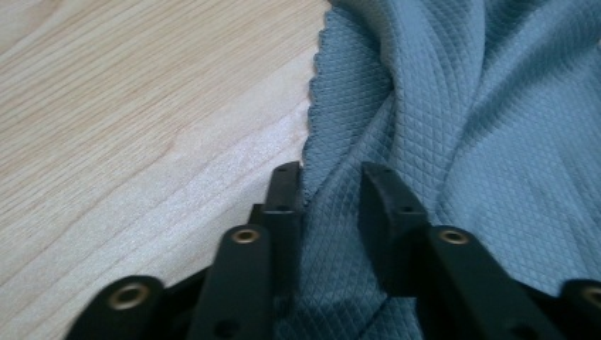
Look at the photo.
From the camera's viewpoint, the farther of the grey-blue cloth at (452, 128) and the spot at (133, 97) is the spot at (133, 97).
The 3D distance between the grey-blue cloth at (452, 128) and the spot at (133, 97) comes to 120 mm.
The extra depth of the spot at (292, 92) over the spot at (359, 112) is 21 mm.
The spot at (383, 208) lies at roughly 76 mm from the camera.
The depth of the spot at (389, 289) is 74 mm.
From the spot at (292, 92) to the spot at (359, 112) it is 34 mm.
Measured from the camera, the spot at (299, 116) is 126 mm away.
